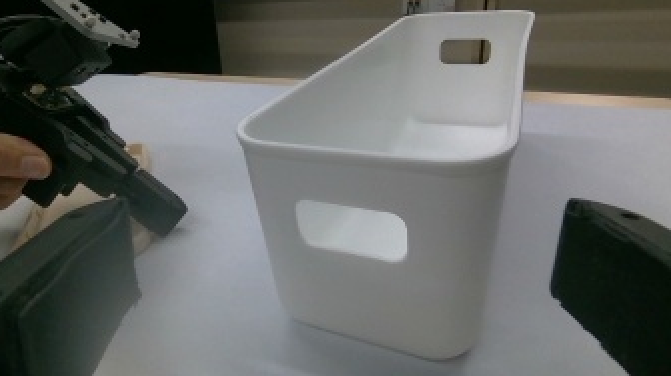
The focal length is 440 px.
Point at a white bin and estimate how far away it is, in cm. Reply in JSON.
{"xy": [403, 115], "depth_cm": 38.6}
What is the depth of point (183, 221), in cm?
29.7
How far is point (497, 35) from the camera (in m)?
0.34
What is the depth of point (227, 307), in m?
0.22
